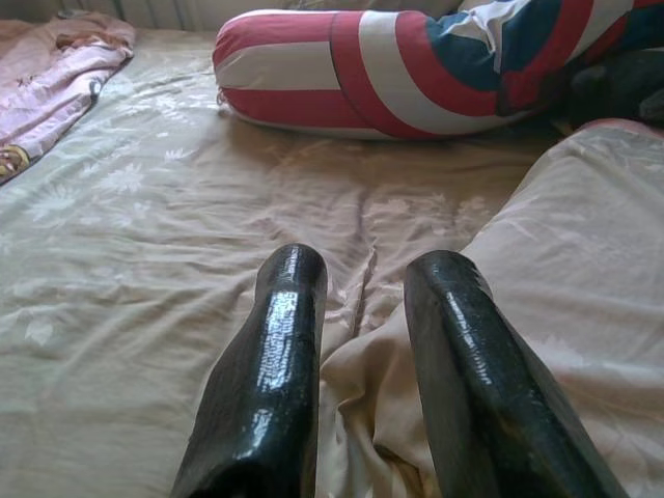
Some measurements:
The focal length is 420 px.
For the spot at pixel <90, 121> and the spot at pixel <53, 419>, which is farther from the camera? Reply in plain English.

My answer is the spot at pixel <90, 121>.

Which is at less depth: the spot at pixel <29, 387> or the spot at pixel <126, 46>? Reply in plain English.

The spot at pixel <29, 387>, I think.

Depth ordering question: the spot at pixel <524, 236> in front of the spot at pixel <554, 175> relative to the camera?

yes

